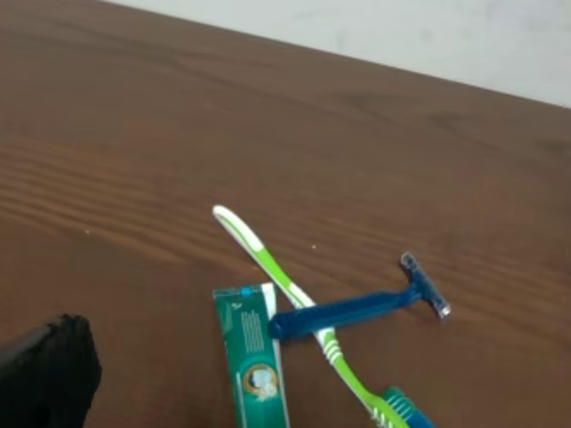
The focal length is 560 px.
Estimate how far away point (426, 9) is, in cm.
59.1
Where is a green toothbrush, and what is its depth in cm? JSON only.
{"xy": [386, 416], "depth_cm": 26.1}
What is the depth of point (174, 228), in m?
0.353
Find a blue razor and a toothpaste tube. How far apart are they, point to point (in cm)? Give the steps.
Blue razor: pixel (299, 322), depth ~ 28.8 cm
Toothpaste tube: pixel (246, 303), depth ~ 29.8 cm
Offset in the image plane ~ 3.0 cm
Depth offset = 29.8 - 28.8 = 1.0 cm
Total distance = sqrt(offset in the image plane**2 + depth offset**2) = sqrt(3.0**2 + 1.0**2) = 3.2 cm
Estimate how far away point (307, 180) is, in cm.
42.2
